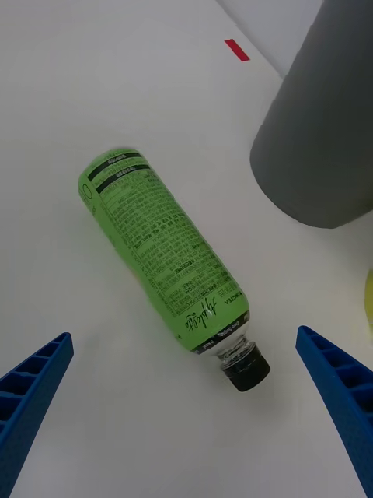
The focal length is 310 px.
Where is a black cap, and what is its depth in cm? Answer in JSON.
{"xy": [247, 373], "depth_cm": 21.3}
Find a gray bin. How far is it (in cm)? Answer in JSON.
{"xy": [327, 141], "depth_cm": 25.4}
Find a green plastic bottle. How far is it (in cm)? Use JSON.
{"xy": [163, 257], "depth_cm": 21.4}
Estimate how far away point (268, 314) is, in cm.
28.5
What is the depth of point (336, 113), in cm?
23.5
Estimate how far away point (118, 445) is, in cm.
21.2
